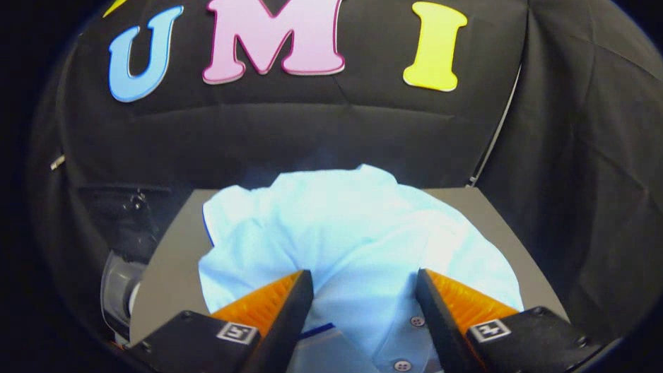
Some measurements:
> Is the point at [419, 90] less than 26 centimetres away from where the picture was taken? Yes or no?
no
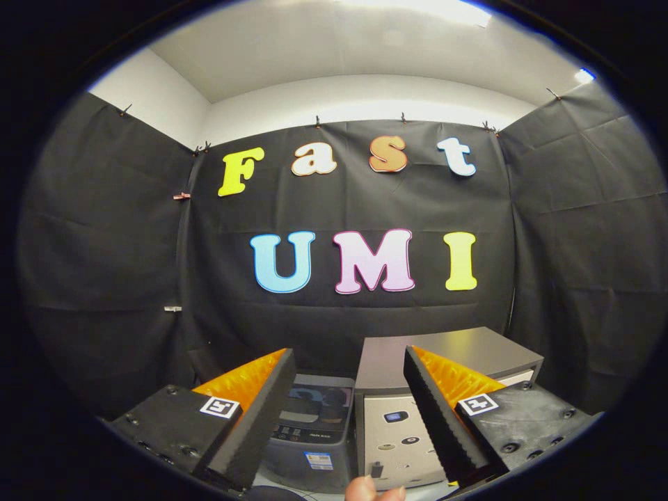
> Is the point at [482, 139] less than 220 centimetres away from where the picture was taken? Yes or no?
yes
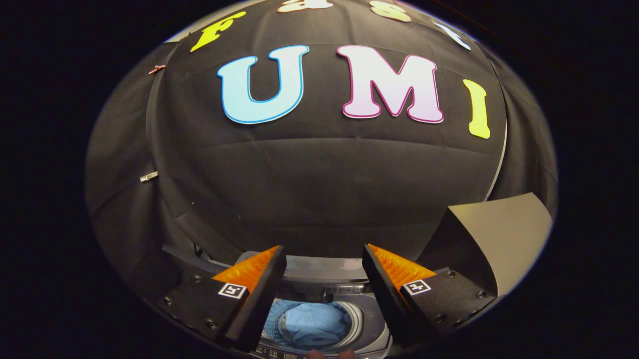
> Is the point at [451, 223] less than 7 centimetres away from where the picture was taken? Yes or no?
no
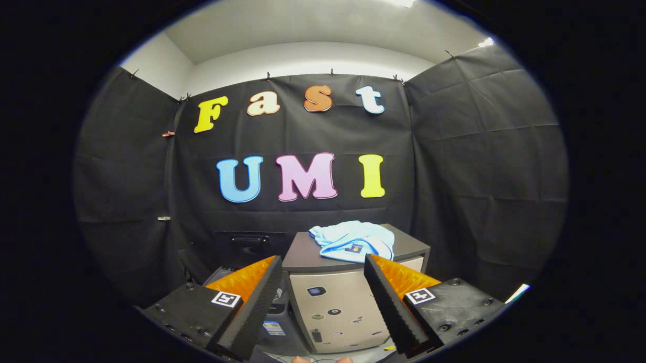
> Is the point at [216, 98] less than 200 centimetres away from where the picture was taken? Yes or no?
yes
